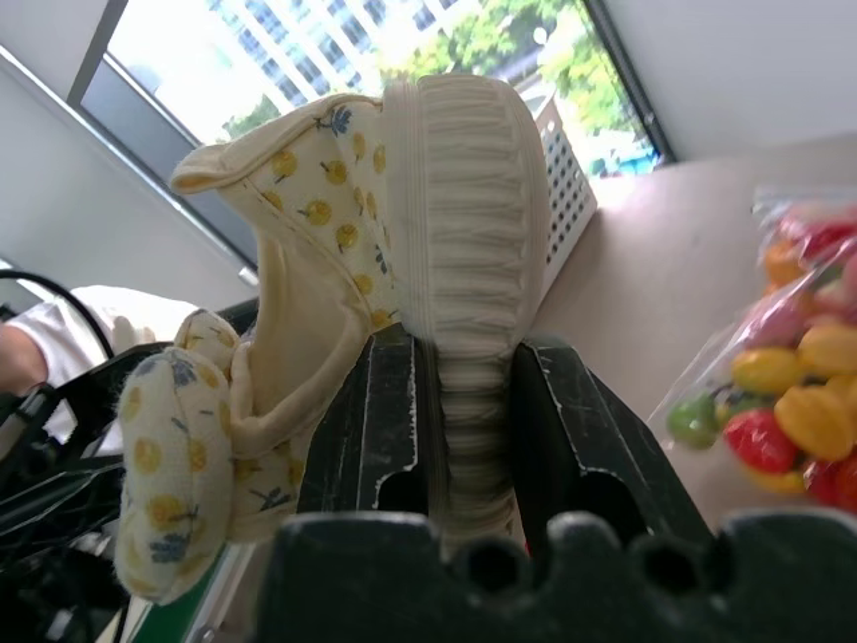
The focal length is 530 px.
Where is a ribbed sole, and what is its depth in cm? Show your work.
Position in the image: (465, 160)
Opposite edges: (402, 314), (535, 306)
Size in pixels = sqrt((535 - 402)**2 + (314 - 306)**2) = 133 px
Actual size ~ 2.2 cm
Depth = focal length * actual size / size in pixels = 530 * 2.2 / 133 = 8.8 cm
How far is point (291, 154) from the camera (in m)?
0.126
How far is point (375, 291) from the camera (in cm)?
12.3
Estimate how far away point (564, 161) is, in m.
0.588
